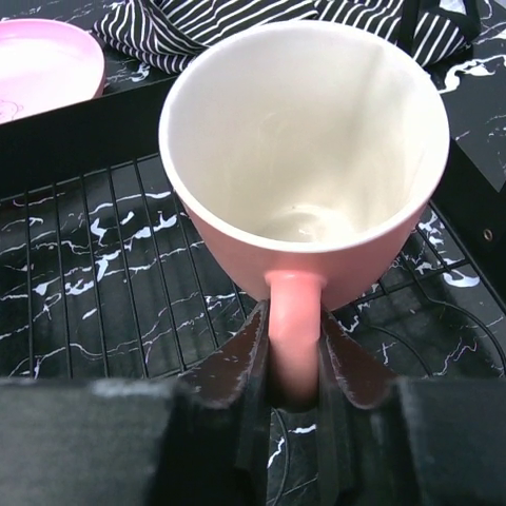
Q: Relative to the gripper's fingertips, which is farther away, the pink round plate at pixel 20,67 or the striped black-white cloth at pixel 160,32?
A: the pink round plate
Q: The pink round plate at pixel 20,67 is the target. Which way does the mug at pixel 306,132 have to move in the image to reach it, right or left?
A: left
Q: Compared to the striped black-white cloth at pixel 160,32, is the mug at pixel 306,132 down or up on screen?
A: down
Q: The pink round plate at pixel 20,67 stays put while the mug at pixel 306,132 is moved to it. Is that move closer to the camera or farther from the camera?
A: farther
